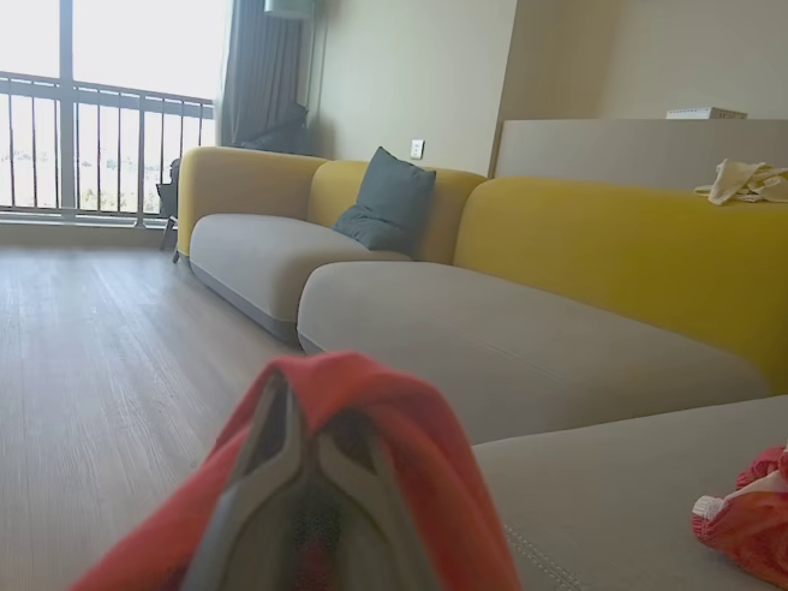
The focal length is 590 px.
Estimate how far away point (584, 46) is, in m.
2.020
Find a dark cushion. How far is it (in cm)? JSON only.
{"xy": [382, 221], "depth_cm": 197.7}
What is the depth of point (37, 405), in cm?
135.4
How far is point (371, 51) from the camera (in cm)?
274.1
